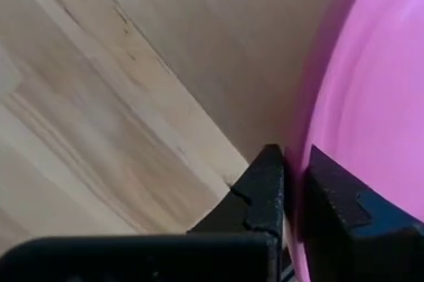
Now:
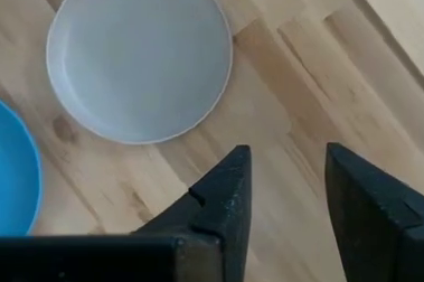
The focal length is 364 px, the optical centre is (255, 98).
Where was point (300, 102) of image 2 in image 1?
[32, 36]
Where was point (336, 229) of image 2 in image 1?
on the gripper
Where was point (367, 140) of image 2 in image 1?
[150, 91]
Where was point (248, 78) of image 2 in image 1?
out of view
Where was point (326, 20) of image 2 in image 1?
out of view
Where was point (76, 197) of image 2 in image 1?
out of view
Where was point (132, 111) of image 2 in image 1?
out of view
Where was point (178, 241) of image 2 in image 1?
on the gripper
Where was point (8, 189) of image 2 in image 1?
out of view
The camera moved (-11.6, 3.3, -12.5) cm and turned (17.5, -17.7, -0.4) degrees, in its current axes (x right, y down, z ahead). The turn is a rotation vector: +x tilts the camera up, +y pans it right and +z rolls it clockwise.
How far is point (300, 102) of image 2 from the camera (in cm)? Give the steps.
Same point in image 1: (32, 36)
Lens distortion: small
Corrected for the turn = (32, 36) rotated by (-17.5, 17.7, 0.4) degrees = (167, 149)
Disparity in x = 167 - 300 = -133 px
Pixels from centre = 167 - 255 = -88 px
Depth = (focal length * move right - pixels from centre * move ahead) / disparity = (364 * (-11.6) - (-88) * (-12.5)) / (-133) = (-4222.4 - 1100) / (-133) = -5322.4 / (-133) = 40.0 cm
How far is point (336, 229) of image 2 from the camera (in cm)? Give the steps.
Same point in image 1: it moves with the camera, so can't triangulate
Estimated depth ≈ 9.2 cm
